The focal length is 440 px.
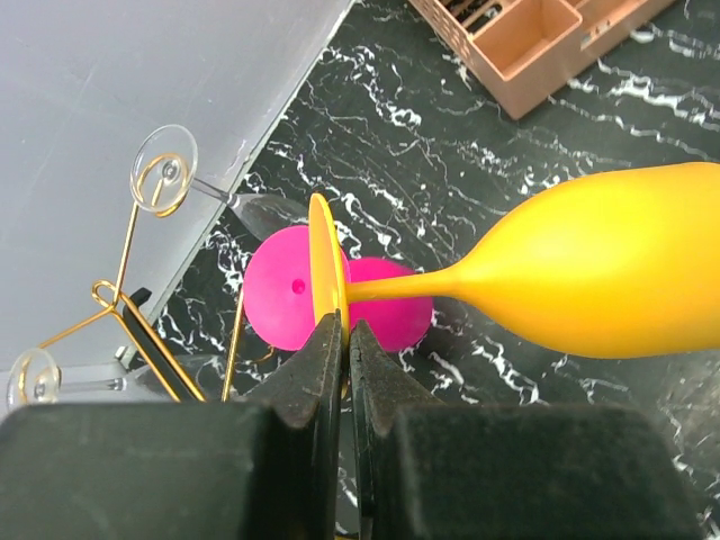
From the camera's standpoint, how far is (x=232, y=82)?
602 millimetres

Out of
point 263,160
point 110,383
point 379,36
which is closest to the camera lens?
point 110,383

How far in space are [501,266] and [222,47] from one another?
1.780 feet

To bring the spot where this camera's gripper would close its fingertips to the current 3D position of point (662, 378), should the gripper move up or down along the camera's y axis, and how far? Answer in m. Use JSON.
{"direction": "down", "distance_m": 0.081}

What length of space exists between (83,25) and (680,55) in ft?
2.007

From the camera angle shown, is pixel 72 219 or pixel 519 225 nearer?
pixel 519 225

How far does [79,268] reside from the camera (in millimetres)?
606

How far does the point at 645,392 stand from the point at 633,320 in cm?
33.4

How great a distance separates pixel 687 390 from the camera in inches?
15.81

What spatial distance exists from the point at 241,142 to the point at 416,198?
0.974ft

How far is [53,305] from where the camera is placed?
24.01 inches

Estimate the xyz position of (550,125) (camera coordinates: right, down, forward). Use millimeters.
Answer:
(221, -164, 486)

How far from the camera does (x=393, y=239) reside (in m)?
0.551

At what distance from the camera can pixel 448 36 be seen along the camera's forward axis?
527 millimetres

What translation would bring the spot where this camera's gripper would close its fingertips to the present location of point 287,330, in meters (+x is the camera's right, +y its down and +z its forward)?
(-0.037, 0.015, 0.115)

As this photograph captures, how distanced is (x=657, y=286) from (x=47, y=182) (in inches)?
23.65

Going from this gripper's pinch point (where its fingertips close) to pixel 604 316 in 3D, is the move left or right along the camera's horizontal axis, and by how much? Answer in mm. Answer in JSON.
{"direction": "right", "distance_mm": 91}

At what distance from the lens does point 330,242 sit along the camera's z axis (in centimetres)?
14.7

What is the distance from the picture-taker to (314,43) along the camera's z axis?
0.641 metres

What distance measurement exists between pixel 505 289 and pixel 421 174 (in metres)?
0.406

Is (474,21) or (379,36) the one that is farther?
(379,36)

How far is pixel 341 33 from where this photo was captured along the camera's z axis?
62.9cm

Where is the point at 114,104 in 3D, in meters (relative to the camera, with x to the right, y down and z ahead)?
(-0.281, -0.200, 0.516)

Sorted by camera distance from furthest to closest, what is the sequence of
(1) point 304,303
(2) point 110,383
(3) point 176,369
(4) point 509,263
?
(2) point 110,383
(3) point 176,369
(1) point 304,303
(4) point 509,263

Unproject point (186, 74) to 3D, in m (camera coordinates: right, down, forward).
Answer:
(-0.210, -0.251, 0.554)

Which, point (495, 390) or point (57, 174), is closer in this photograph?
point (495, 390)

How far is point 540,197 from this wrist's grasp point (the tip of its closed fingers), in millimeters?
94
